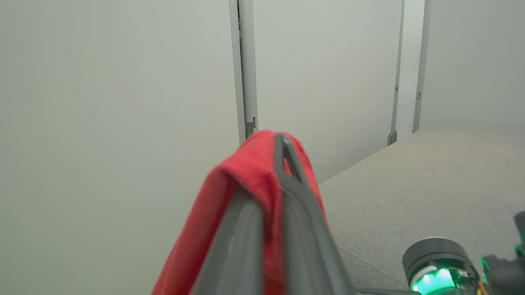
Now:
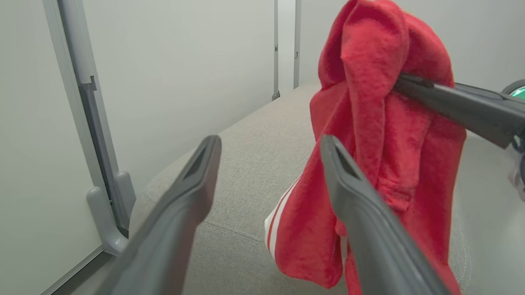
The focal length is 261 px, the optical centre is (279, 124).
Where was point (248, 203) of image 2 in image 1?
[374, 240]
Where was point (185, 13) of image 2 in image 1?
[321, 66]
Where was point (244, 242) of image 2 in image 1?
[369, 272]
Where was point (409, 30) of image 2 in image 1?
moved
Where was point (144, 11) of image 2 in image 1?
[293, 67]
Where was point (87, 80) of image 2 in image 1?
[251, 120]
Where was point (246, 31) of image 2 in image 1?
[369, 76]
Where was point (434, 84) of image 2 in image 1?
moved
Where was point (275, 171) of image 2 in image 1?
[398, 217]
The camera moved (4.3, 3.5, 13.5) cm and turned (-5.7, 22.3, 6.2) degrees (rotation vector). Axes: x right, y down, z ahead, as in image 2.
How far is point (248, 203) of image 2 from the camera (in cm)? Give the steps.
Same point in image 1: (374, 240)
Lens distortion: small
Corrected for the turn = (374, 240) rotated by (5.7, -22.3, -6.2) degrees = (277, 199)
Disparity in x = 277 - 248 = 29 px
Pixels from centre = 277 - 279 = -2 px
Depth = (focal length · move right - pixels from centre · move ahead) / disparity = (261 · 4.3 - (-2) · 13.5) / 29 = (1122.3 - (-27)) / 29 = 1149.3 / 29 = 39.6 cm
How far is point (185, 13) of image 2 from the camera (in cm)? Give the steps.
Same point in image 1: (321, 66)
Lens distortion: small
Corrected for the turn = (321, 66) rotated by (5.7, -22.3, -6.2) degrees = (209, 38)
Disparity in y = 38 - 13 = 25 px
Pixels from centre = 38 - 124 = -86 px
Depth = (focal length · move down - pixels from centre · move ahead) / disparity = (261 · 3.5 - (-86) · 13.5) / 25 = (913.5 - (-1161)) / 25 = 2074.5 / 25 = 83.0 cm
